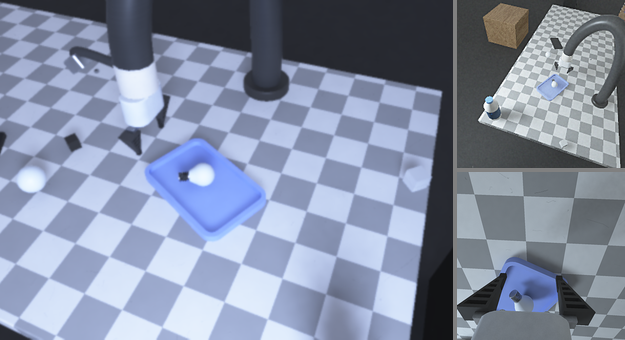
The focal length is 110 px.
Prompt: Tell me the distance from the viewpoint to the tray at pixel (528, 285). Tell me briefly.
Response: About 21.3 centimeters.

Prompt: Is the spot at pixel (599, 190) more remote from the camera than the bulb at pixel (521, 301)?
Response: No.

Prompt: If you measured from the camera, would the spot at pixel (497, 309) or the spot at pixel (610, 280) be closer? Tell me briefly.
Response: Should be the spot at pixel (610, 280).

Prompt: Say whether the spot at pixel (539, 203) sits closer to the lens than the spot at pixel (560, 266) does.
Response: Yes.

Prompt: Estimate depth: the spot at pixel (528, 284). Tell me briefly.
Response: Roughly 21.2 centimeters from the viewpoint.

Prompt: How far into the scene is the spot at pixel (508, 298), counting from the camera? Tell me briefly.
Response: 23.9 centimeters.

